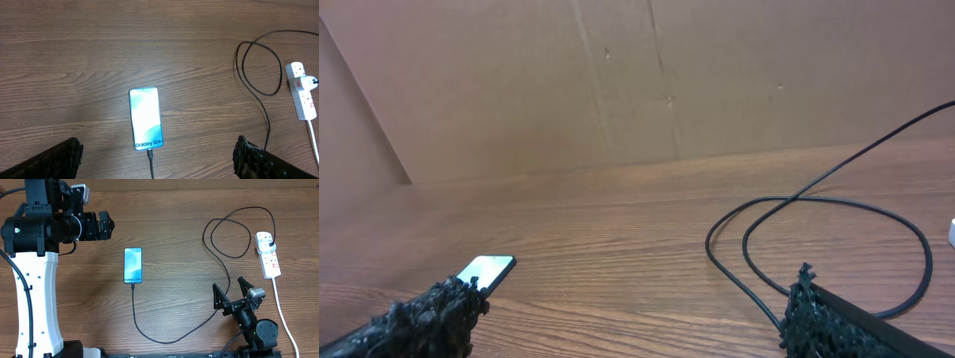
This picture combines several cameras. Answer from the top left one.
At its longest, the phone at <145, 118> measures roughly 158 millimetres.
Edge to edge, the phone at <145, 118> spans 74 millimetres.
